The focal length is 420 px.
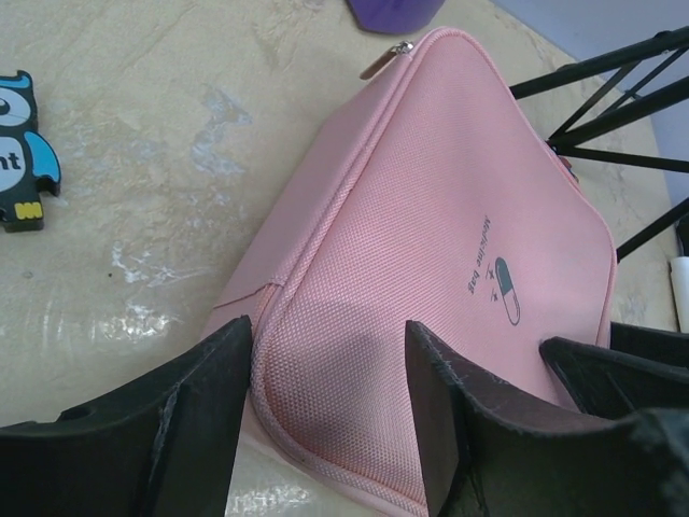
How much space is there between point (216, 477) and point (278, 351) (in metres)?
0.043

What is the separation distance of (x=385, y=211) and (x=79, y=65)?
17.8cm

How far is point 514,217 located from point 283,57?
0.624 feet

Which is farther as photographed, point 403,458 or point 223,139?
point 223,139

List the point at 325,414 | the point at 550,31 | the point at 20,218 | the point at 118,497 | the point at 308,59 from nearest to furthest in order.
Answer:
1. the point at 118,497
2. the point at 325,414
3. the point at 20,218
4. the point at 308,59
5. the point at 550,31

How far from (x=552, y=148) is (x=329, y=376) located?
1.378 feet

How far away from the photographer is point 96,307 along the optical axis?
0.196m

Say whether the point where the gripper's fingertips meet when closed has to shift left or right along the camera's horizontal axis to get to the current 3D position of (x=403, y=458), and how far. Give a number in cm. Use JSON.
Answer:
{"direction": "right", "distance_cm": 2.8}

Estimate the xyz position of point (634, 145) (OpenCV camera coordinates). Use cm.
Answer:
(44.7, -18.3, 65.4)

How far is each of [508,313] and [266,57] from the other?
22.7cm

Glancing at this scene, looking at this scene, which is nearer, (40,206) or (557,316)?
(40,206)

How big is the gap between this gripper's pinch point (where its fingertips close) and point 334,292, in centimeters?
1.5

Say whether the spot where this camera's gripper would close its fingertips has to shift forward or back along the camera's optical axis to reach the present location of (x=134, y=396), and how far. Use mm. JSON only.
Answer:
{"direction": "back", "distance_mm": 66}

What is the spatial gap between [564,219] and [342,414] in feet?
0.702

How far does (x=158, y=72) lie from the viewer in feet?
0.781

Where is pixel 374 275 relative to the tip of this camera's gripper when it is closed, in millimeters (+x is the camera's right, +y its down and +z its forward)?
(17, -19, 18)

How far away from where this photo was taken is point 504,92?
266 millimetres

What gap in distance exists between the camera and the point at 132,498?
6.5cm

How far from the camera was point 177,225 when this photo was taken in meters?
0.226

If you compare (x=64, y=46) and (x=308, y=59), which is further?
(x=308, y=59)

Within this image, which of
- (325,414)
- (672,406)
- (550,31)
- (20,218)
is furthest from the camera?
(550,31)

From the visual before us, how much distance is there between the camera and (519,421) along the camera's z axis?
6.5cm

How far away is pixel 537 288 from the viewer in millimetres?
246

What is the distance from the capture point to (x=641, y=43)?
0.321m

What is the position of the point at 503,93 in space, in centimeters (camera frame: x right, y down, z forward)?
(9.6, -10.7, 26.4)

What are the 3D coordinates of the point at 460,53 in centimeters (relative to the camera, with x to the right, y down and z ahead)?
(6.4, -12.3, 24.5)

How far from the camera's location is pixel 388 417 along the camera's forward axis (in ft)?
0.516
